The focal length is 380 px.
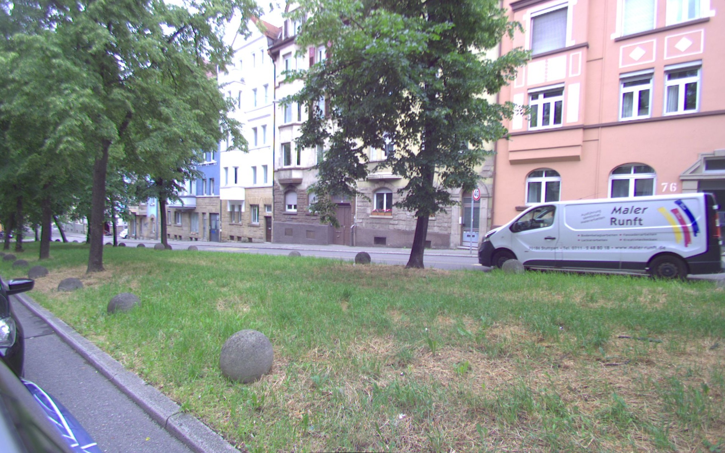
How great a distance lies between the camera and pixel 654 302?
16.1 ft

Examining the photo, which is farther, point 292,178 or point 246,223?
point 246,223

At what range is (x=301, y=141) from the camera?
765 cm

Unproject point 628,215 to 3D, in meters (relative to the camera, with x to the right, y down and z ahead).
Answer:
(6.07, -0.21, 8.42)

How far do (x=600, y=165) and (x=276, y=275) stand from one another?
13747 millimetres

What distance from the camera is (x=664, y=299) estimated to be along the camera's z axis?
5.00 meters

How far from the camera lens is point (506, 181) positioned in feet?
57.5

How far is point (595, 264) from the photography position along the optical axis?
885cm

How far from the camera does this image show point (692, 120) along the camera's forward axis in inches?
519

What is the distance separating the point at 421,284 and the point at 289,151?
2545cm

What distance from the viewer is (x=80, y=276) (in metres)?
10.5

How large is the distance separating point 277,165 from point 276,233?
17.0 feet

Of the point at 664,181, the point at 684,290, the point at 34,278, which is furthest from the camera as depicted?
the point at 664,181

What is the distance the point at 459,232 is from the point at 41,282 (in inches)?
652

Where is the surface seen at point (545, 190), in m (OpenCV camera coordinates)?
(8.35, -1.52, 16.69)

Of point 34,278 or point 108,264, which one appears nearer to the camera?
point 34,278

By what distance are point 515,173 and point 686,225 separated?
32.2 ft

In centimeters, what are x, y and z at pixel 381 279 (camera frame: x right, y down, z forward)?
(49, 105, 743)

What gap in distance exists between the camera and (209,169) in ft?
123

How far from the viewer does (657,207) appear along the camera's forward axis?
317 inches

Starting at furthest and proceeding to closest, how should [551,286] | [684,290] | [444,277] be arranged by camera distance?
[444,277] > [551,286] > [684,290]

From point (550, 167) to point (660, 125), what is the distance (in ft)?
12.7
